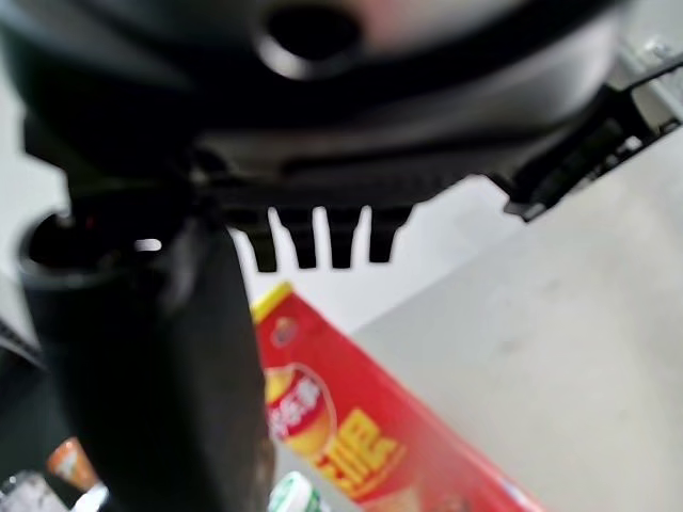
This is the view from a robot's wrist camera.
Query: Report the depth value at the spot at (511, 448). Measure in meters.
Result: Roughly 0.257 m.
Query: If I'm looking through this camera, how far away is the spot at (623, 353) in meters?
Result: Roughly 0.227 m.
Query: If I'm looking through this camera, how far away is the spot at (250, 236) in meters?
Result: Roughly 0.102 m.
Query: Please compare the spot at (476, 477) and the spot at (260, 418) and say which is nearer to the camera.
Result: The spot at (260, 418).
